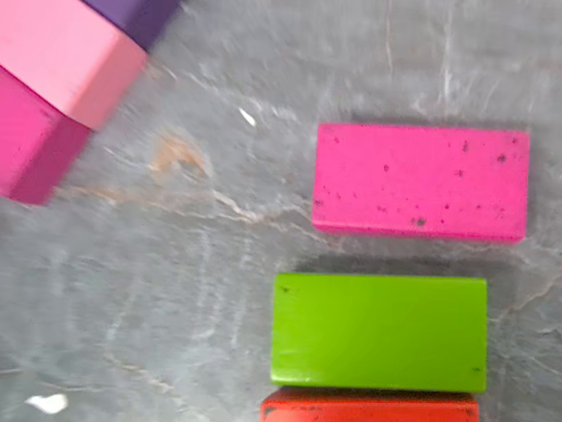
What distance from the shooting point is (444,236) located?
0.431 feet

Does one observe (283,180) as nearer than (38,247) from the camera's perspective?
Yes

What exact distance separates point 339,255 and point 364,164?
29mm

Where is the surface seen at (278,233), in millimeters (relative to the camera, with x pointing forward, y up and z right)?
(159, -7, 1)

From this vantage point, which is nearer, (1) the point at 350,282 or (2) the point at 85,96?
(1) the point at 350,282

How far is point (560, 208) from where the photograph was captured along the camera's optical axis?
0.438ft

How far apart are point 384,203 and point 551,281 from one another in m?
0.06

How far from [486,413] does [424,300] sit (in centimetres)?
3.9

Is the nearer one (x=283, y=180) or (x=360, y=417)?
(x=360, y=417)

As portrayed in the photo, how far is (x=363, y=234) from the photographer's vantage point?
0.15 metres

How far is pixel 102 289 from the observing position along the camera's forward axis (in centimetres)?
17.3

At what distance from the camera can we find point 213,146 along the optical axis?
0.17 metres

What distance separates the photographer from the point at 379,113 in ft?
0.51

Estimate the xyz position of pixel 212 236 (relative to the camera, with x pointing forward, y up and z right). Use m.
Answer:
(0.165, -0.008, -0.019)

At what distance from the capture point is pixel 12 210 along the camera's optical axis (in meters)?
0.19

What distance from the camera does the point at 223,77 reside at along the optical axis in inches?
6.80

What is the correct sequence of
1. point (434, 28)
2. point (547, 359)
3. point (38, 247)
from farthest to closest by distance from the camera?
1. point (38, 247)
2. point (434, 28)
3. point (547, 359)

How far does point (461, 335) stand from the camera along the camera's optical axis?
0.12 m

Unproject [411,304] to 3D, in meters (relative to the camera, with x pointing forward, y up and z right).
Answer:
(0.129, -0.024, 0.036)

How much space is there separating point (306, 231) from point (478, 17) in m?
0.08

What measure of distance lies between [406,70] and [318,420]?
0.336 ft

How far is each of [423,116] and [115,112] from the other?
10.0cm

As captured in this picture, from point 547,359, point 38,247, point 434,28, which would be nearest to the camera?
point 547,359
